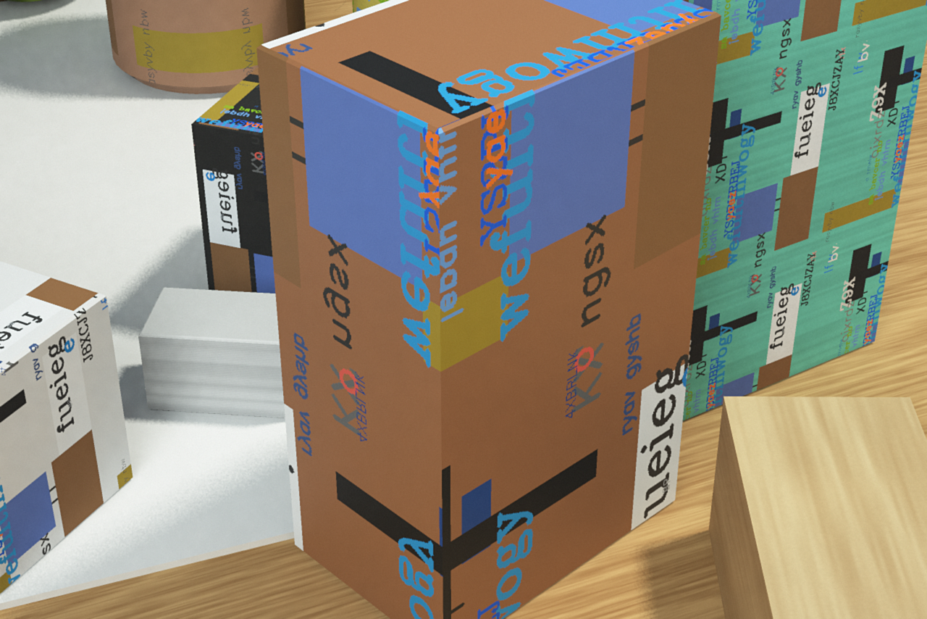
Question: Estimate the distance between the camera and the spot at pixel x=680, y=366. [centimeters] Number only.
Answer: 42.3

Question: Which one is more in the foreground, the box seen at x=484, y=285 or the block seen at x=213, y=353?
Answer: box

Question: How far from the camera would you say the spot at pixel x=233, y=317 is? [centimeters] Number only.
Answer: 47.7

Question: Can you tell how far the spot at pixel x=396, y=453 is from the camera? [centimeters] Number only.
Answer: 37.7

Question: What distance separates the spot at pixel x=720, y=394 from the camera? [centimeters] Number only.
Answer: 48.8

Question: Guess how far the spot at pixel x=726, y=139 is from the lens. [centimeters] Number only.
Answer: 43.5

